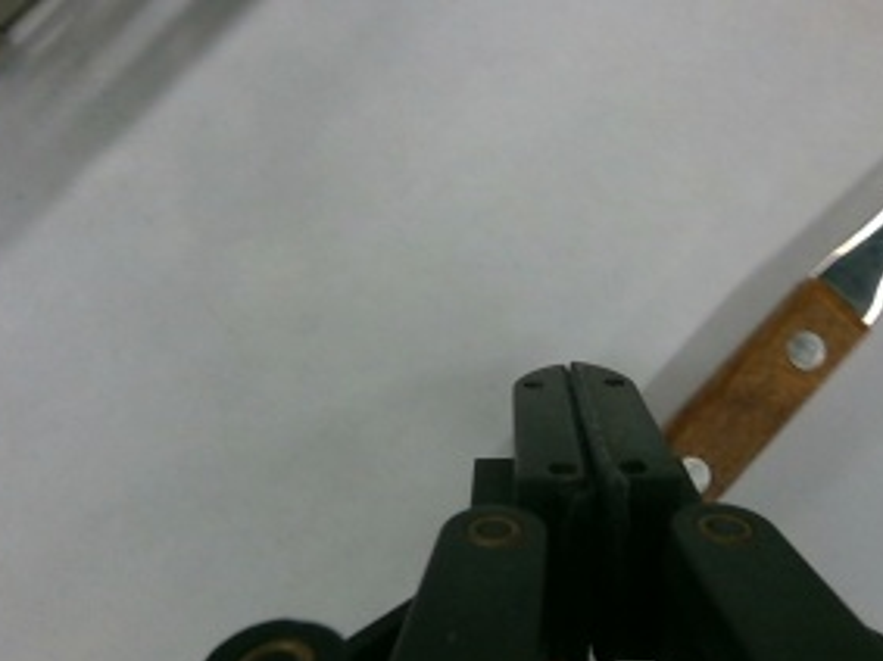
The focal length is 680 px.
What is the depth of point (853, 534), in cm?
11.8
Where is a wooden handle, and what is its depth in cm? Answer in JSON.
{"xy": [759, 385], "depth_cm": 11.3}
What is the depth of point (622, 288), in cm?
11.7
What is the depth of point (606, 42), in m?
0.118
